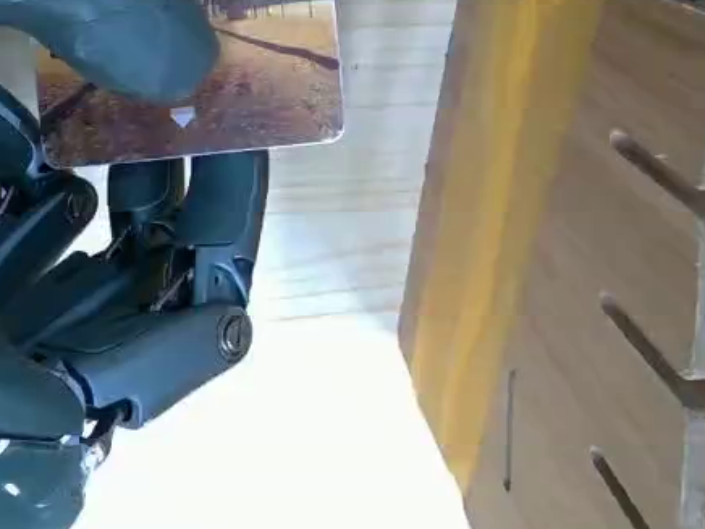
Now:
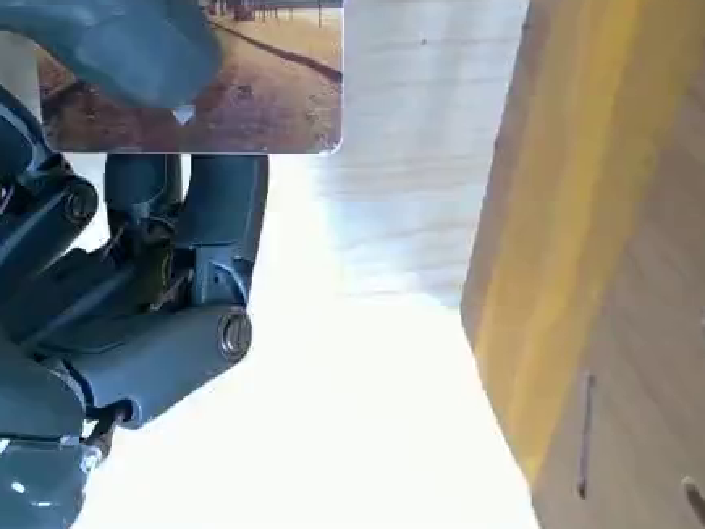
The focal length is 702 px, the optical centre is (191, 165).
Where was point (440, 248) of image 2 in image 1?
[378, 269]
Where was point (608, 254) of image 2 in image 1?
[522, 252]
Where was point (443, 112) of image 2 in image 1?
[376, 135]
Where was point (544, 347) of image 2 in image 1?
[471, 352]
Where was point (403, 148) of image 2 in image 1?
[340, 169]
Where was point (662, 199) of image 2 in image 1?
[564, 192]
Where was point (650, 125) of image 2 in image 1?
[552, 127]
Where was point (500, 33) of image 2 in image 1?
[426, 61]
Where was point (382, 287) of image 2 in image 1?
[322, 309]
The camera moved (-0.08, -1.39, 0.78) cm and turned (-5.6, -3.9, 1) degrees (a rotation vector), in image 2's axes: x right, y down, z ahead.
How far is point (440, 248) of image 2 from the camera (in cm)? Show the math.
Same point in image 1: (378, 269)
Lens distortion: small
Corrected for the turn = (378, 269) rotated by (5.6, 3.9, -1) degrees = (429, 197)
Shift in y = 197 - 248 = -51 px
Pixels from centre = 197 - 165 = 32 px
Depth = (focal length * move down - pixels from centre * move ahead) / shift = (702 * (-1.39) - 32 * 0.78) / (-51) = (-975.78 - 24.96) / (-51) = -1000.74 / (-51) = 19.6 cm
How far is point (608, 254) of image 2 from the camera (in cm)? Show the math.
Same point in image 1: (522, 252)
Lens distortion: small
Corrected for the turn = (522, 252) rotated by (5.6, 3.9, -1) degrees = (581, 178)
Shift in y = 178 - 254 = -76 px
Pixels from centre = 178 - 165 = 13 px
Depth = (focal length * move down - pixels from centre * move ahead) / shift = (702 * (-1.39) - 13 * 0.78) / (-76) = (-975.78 - 10.14) / (-76) = -985.92 / (-76) = 13.0 cm
